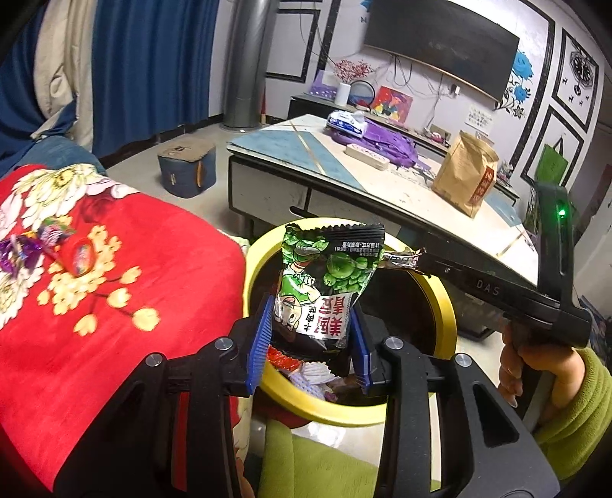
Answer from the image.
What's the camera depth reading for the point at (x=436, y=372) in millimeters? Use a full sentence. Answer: The z-distance from the camera to the point at (x=436, y=372) is 64 mm.
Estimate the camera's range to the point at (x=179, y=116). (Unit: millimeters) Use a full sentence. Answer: The point at (x=179, y=116) has a depth from the camera of 1632 mm.
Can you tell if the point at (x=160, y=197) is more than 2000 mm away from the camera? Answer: no
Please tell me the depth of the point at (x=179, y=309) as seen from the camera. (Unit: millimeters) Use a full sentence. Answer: From the viewpoint of this photo, the point at (x=179, y=309) is 131 mm away.
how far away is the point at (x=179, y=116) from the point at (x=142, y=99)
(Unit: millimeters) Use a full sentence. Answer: The distance of the point at (x=142, y=99) from the point at (x=179, y=116) is about 459 mm.
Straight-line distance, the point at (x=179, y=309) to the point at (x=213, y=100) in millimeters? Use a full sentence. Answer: The distance from the point at (x=179, y=309) to the point at (x=213, y=100) is 2404 mm.
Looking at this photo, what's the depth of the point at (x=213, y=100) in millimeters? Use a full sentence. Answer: The point at (x=213, y=100) has a depth from the camera of 1869 mm.
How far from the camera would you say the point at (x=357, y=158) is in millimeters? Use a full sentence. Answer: The distance between the camera and the point at (x=357, y=158) comes out to 779 mm.
